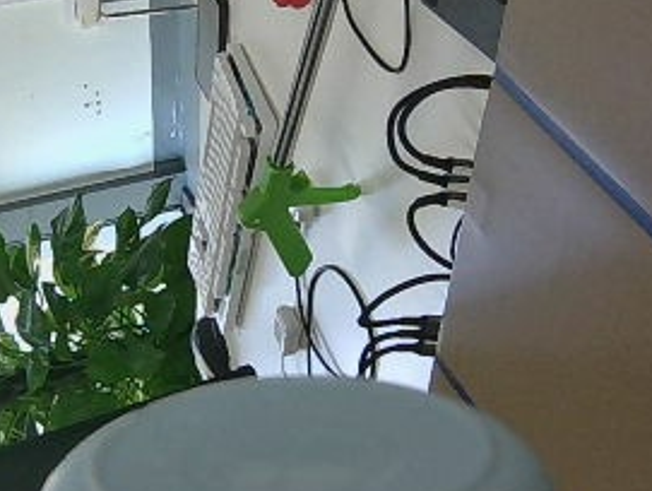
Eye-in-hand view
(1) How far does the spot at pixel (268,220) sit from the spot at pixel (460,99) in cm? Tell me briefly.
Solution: Approximately 27.5 cm.
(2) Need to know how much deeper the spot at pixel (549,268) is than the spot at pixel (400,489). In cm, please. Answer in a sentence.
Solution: The spot at pixel (549,268) is 53.4 cm farther back.
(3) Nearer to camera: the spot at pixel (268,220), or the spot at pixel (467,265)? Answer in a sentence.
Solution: It looks like the spot at pixel (467,265) is nearer.
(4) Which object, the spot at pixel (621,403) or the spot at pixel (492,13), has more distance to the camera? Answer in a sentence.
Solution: The spot at pixel (492,13), it's more distant.
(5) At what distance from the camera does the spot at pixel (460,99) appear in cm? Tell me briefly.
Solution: About 79.4 cm from the camera.
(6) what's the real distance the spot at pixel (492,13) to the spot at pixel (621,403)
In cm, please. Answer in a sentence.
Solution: That's roughly 25.9 cm.
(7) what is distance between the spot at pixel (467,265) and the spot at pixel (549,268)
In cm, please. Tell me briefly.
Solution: About 9.1 cm apart.
